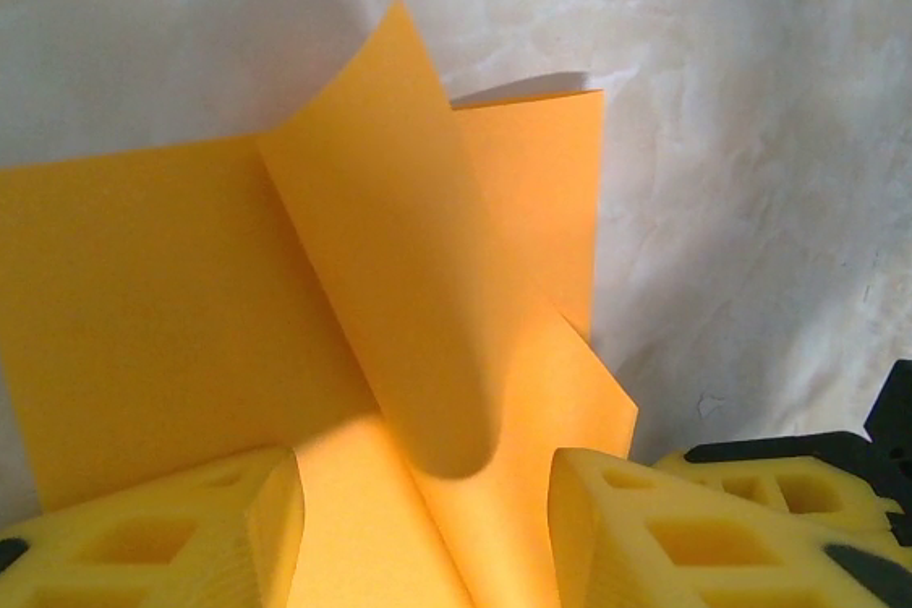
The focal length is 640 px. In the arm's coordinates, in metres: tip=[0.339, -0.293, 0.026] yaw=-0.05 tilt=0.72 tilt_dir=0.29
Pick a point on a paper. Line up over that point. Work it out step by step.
Paper: pixel (169, 336)
Going straight down, the gripper lands at: (378, 447)
Offset right in the picture ≈ -0.030 m
Offset up in the picture ≈ 0.026 m
Picture right, in the arm's axes = (cos(yaw), sin(yaw)) = (cos(-0.05), sin(-0.05)) = (0.999, -0.050)
Picture up, in the arm's axes = (-sin(yaw), cos(yaw)) = (0.050, 0.999)
Move = offset right * picture right + offset up * picture up = -0.030 * (0.999, -0.050) + 0.026 * (0.050, 0.999) = (-0.029, 0.027) m
Goal = tip + move = (0.339, -0.293) + (-0.029, 0.027) = (0.310, -0.266) m
Length of the move = sqrt((-0.029)^2 + 0.027^2) = 0.040 m
Lined up to begin with (within 0.02 m)? 0.040 >= 0.02, so no
